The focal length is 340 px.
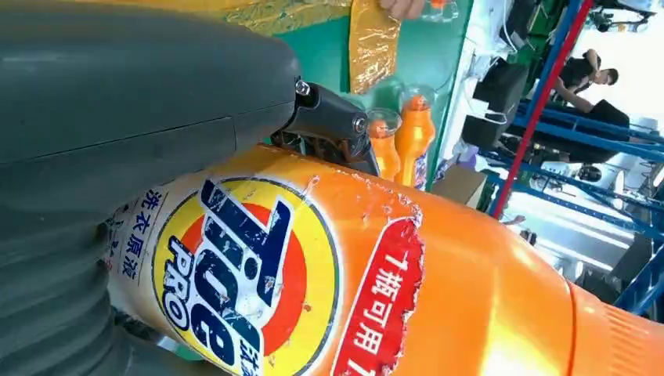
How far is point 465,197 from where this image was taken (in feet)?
3.18

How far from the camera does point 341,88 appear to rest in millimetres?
445
